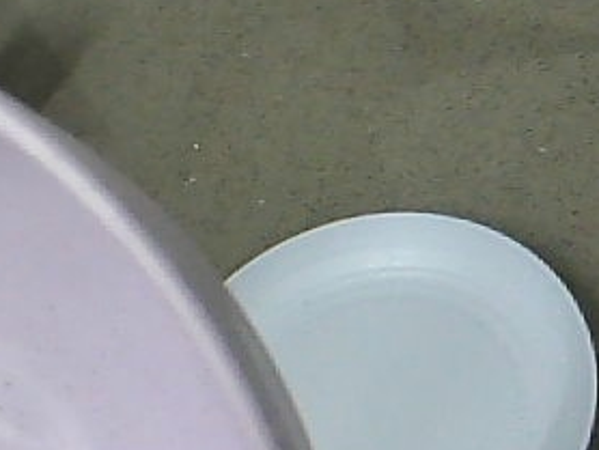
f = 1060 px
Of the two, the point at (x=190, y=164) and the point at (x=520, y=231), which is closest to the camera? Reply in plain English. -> Of the point at (x=190, y=164) and the point at (x=520, y=231), nearest the camera position is the point at (x=520, y=231).
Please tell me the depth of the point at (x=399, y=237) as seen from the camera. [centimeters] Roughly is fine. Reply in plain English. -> The distance from the camera to the point at (x=399, y=237) is 56 cm.
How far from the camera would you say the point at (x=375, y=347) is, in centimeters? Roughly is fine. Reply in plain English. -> The point at (x=375, y=347) is at a depth of 54 cm.
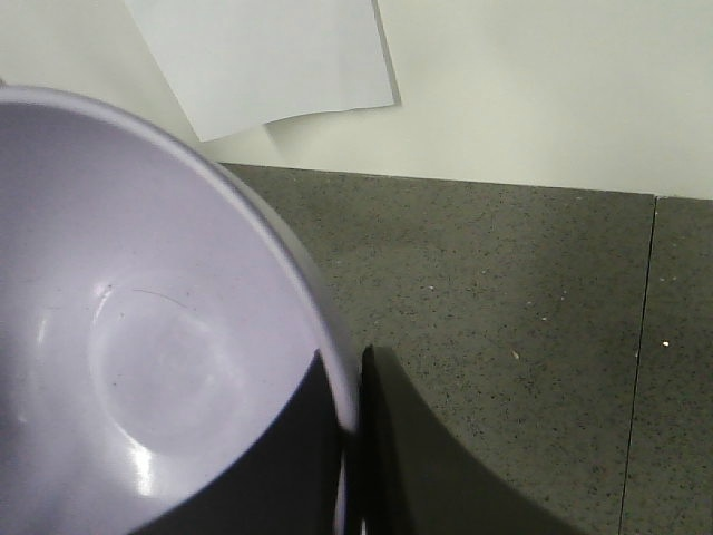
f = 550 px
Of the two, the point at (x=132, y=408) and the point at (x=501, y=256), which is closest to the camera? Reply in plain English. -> Of the point at (x=132, y=408) and the point at (x=501, y=256), nearest the camera position is the point at (x=132, y=408).
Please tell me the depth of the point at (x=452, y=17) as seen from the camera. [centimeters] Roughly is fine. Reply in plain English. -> The distance from the camera to the point at (x=452, y=17) is 44 cm.
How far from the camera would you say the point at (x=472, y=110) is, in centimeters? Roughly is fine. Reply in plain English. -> The point at (x=472, y=110) is at a depth of 52 cm.
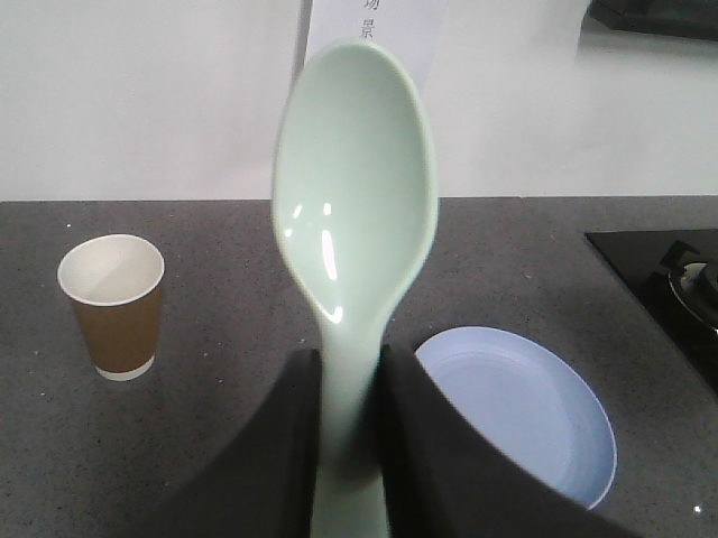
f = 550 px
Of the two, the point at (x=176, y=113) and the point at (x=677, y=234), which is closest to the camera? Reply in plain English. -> Of the point at (x=176, y=113) and the point at (x=677, y=234), nearest the camera position is the point at (x=176, y=113).
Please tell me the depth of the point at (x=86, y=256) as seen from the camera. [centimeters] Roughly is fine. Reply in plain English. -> The distance from the camera to the point at (x=86, y=256) is 52 cm.
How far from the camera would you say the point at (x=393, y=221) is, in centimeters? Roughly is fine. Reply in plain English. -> The point at (x=393, y=221) is at a depth of 13 cm.
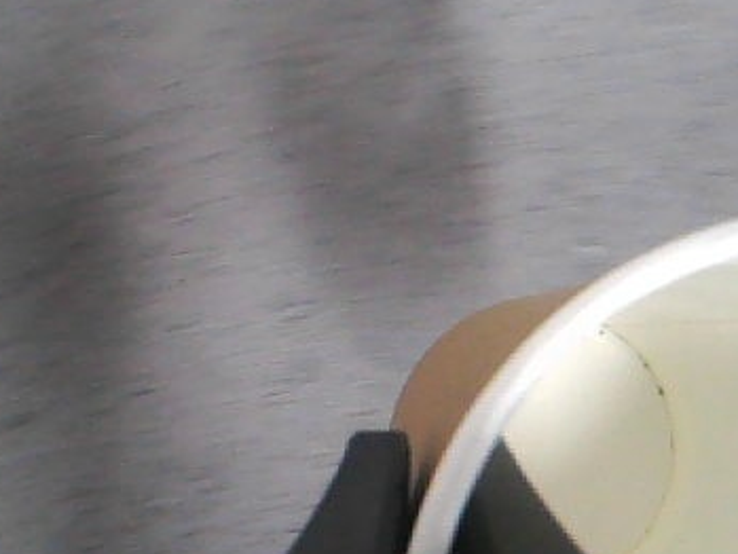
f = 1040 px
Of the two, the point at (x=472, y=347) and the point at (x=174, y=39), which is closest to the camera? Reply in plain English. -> Of the point at (x=472, y=347) and the point at (x=174, y=39), nearest the camera position is the point at (x=472, y=347).
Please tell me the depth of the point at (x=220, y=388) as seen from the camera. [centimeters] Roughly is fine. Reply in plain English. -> The distance from the camera to the point at (x=220, y=388) is 30 cm.
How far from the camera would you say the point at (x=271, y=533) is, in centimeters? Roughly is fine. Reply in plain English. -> The point at (x=271, y=533) is at a depth of 30 cm.
